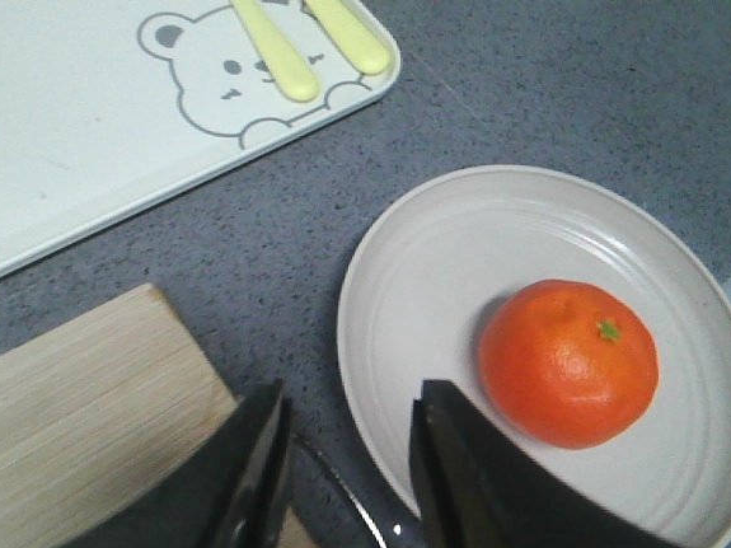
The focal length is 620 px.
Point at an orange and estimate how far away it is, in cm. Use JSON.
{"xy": [565, 355], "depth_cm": 24.6}
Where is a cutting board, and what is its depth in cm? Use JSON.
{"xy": [70, 425], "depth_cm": 23.6}
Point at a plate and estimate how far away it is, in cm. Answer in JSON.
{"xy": [474, 234], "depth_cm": 32.6}
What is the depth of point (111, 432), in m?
0.24
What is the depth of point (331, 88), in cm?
35.5
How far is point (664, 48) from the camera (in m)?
0.43
